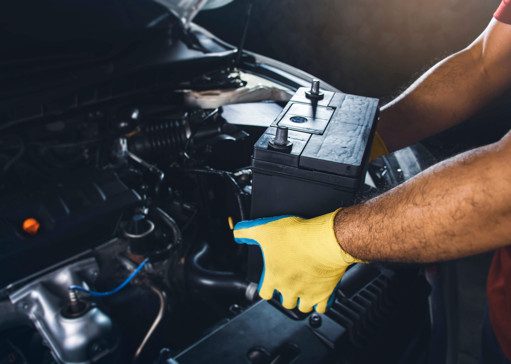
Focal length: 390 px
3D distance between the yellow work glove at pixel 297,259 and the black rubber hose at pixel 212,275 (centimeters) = 21.1
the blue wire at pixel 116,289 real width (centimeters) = 0.7
